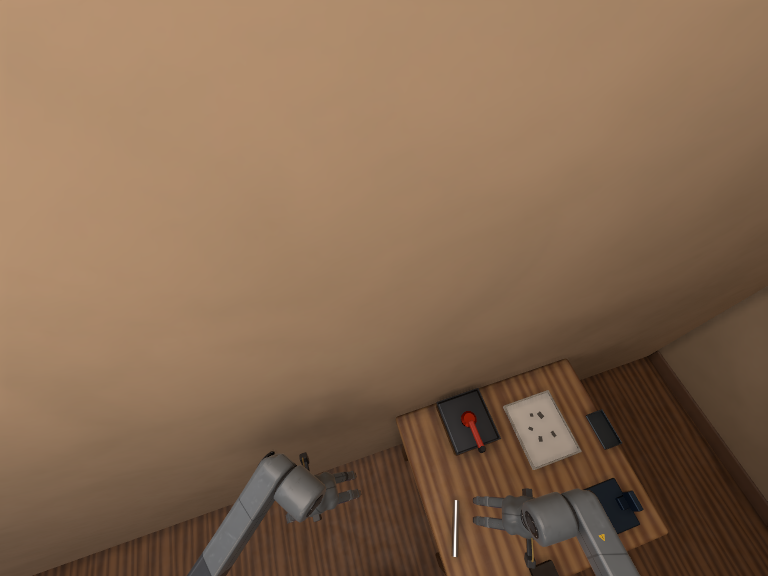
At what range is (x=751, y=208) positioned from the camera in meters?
0.76

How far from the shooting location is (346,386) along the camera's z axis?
0.89 metres

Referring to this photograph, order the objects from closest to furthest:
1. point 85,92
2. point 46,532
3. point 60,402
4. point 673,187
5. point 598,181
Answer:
point 85,92, point 598,181, point 60,402, point 673,187, point 46,532

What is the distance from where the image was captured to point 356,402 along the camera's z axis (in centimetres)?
104.2

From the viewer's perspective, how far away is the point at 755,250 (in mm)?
1034

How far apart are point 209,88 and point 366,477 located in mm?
2077

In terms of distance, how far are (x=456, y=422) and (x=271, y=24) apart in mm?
1287

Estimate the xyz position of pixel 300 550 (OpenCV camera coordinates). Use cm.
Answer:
(-40.2, 126.3, 185.3)

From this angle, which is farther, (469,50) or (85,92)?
(469,50)

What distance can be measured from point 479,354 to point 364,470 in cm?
130.9

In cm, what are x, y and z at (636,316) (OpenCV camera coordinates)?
(82.5, 9.3, 125.7)

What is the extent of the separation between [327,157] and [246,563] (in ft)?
7.08

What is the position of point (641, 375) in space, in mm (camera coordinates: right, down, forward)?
(1496, 508, 2236)

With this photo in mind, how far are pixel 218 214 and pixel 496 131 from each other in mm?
267

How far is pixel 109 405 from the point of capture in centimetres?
58.7

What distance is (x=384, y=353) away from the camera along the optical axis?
2.574ft

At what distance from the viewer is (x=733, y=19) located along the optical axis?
34.1cm

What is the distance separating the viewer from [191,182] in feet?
1.00

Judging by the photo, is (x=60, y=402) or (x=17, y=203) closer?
(x=17, y=203)

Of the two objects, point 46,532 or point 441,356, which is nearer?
point 441,356

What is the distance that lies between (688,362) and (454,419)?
1542 mm

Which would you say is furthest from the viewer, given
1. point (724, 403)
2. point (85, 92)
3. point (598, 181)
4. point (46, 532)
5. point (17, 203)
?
point (724, 403)

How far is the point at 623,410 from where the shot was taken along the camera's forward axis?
7.027ft
